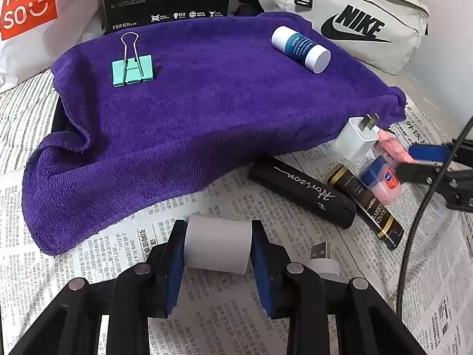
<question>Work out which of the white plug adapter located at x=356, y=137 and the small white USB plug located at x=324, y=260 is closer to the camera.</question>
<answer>The small white USB plug.</answer>
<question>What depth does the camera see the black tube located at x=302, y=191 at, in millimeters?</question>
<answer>136 millimeters.</answer>
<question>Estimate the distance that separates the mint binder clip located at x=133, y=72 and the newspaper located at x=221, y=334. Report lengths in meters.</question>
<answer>The distance is about 0.225 meters.</answer>
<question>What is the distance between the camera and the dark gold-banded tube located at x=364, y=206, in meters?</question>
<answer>Its depth is about 0.132 meters.</answer>
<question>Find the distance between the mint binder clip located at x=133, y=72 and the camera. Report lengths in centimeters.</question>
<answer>I'd estimate 19.4 centimeters.</answer>
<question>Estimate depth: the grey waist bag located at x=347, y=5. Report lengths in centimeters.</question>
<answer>The grey waist bag located at x=347, y=5 sits about 23.9 centimeters away.</answer>
